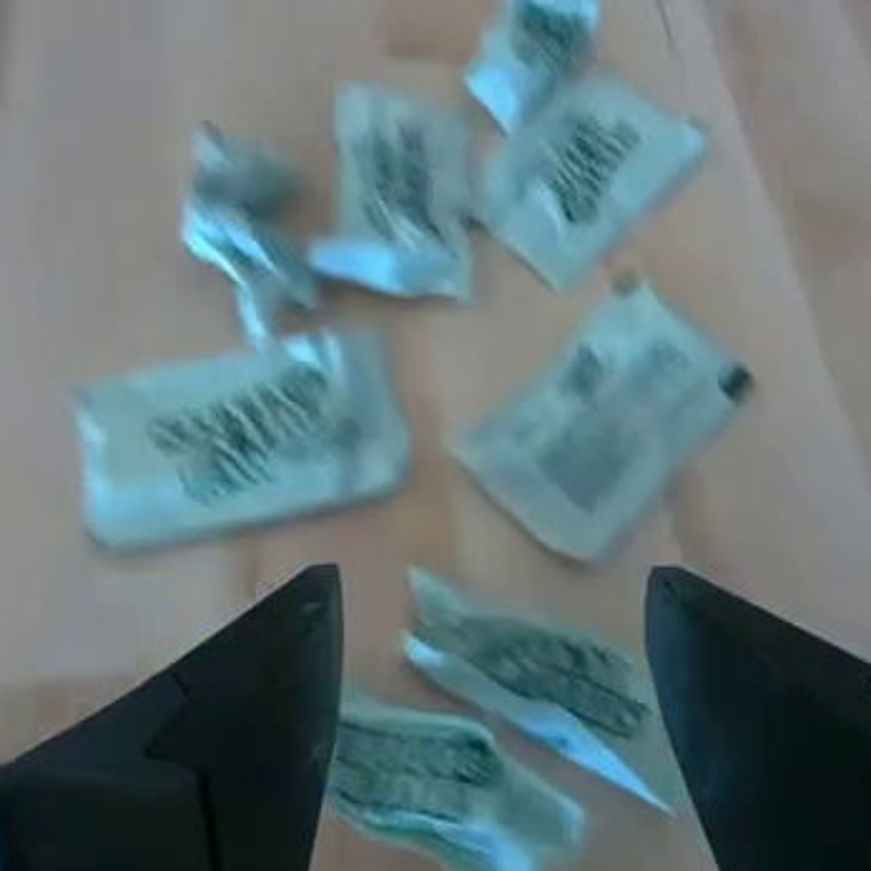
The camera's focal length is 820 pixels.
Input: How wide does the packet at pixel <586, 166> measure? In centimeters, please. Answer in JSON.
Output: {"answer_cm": 3.6}
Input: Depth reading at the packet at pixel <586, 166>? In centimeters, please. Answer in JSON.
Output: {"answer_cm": 19.0}
